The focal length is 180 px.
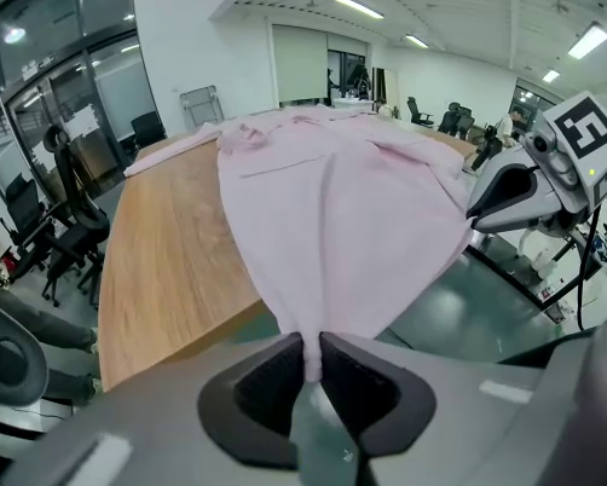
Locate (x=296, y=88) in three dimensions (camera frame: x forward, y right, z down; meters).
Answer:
(3.605, -0.173, -3.687)

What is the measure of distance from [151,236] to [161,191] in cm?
16.7

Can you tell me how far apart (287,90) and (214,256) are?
487.9 cm

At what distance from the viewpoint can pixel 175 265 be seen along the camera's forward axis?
0.175 metres

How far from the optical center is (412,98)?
3.812 meters

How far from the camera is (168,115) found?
2.342 meters

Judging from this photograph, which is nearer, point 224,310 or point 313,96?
point 224,310

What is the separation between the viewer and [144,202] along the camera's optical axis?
0.997 ft

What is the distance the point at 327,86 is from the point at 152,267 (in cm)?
576.0

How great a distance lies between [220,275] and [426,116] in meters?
6.449

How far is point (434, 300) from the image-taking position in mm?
1039

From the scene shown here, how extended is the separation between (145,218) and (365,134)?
1.665ft

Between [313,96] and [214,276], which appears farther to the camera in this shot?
[313,96]

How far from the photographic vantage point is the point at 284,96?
3564 mm

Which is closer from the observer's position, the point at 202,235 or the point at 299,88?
the point at 202,235

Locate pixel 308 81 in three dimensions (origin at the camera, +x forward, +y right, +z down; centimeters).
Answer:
(364.9, 11.7, -399.6)

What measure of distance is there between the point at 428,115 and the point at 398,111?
152.7cm

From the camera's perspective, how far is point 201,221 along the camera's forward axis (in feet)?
0.737

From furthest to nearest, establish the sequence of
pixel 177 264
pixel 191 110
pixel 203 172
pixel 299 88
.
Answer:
pixel 299 88 > pixel 191 110 > pixel 203 172 > pixel 177 264

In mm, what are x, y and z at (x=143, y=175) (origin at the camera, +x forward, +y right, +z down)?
(439, -492, -207)

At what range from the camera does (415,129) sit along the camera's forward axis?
0.521 metres

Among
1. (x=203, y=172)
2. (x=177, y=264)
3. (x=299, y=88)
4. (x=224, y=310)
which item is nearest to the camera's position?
(x=224, y=310)

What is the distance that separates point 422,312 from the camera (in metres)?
0.993
